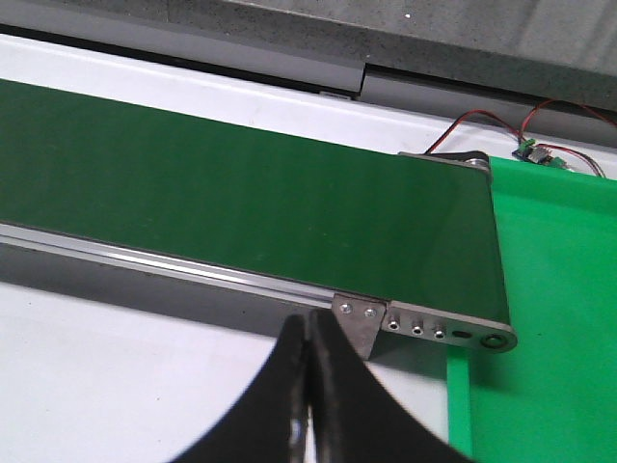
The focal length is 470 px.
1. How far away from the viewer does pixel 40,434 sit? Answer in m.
0.29m from the camera.
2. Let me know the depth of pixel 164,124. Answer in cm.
It's 40cm away.
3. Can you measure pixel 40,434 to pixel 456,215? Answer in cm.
I'd say 31cm.
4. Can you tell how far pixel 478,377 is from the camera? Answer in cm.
Approximately 34cm.
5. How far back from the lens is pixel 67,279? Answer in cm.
Roughly 36cm from the viewpoint.
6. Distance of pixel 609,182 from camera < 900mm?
yes
